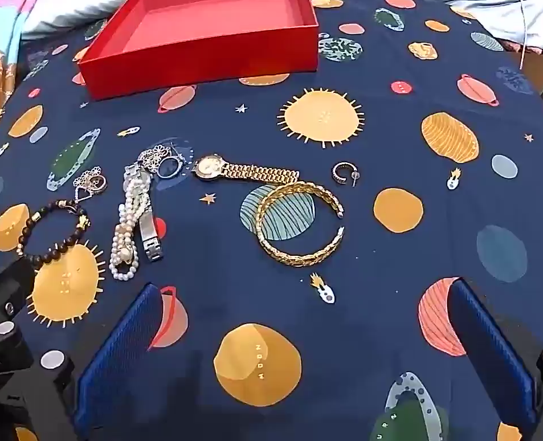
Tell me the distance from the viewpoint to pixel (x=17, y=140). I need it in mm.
316 millimeters

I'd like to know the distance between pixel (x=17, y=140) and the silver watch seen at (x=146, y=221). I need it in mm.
235 millimeters

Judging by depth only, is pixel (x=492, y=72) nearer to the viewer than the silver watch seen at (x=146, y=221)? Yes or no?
No

